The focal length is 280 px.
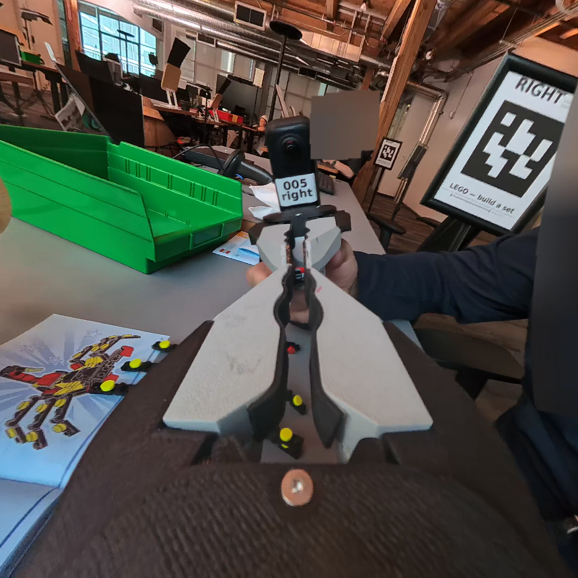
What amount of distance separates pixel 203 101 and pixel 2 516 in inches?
179.48

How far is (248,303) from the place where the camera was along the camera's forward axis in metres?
0.105

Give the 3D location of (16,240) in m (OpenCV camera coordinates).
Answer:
(-0.326, -0.058, 0.347)

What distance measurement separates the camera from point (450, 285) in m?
0.402

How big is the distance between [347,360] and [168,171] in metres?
0.534

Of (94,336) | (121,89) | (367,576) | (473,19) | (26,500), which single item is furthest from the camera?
(473,19)

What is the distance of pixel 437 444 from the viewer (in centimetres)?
5.8

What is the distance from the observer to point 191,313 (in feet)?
1.007

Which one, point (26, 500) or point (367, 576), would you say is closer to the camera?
point (367, 576)

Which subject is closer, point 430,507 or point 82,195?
point 430,507

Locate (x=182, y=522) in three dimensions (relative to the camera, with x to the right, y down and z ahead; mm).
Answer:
(-18, 39, 46)

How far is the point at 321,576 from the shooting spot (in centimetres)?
3.9

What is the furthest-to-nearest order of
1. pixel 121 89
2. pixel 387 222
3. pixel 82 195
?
pixel 387 222
pixel 121 89
pixel 82 195

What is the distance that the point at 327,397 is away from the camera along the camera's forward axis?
6.9cm

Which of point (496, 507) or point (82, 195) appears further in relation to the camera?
point (82, 195)

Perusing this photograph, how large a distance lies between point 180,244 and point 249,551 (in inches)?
13.93

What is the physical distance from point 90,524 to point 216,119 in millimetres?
5014

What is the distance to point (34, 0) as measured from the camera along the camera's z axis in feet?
16.939

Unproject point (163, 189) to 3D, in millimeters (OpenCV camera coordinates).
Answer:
(-226, -181, 513)

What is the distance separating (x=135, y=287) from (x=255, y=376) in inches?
11.69

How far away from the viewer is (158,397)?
7.1 cm

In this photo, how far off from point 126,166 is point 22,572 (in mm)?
561

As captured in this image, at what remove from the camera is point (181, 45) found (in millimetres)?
2776
